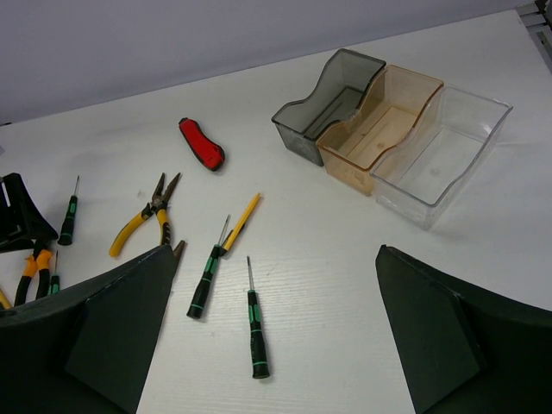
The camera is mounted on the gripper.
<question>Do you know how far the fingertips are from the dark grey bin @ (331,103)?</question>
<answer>Close to 17 inches.</answer>
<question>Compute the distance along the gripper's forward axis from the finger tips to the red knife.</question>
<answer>Roughly 14 inches.</answer>
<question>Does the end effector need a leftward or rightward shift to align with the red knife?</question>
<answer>The answer is left.</answer>
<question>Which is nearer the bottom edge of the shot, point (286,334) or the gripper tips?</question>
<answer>Point (286,334) is closer to the bottom edge than the gripper tips.</answer>
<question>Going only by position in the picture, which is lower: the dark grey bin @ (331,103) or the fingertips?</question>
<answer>In the picture, the fingertips appear lower than the dark grey bin @ (331,103).</answer>
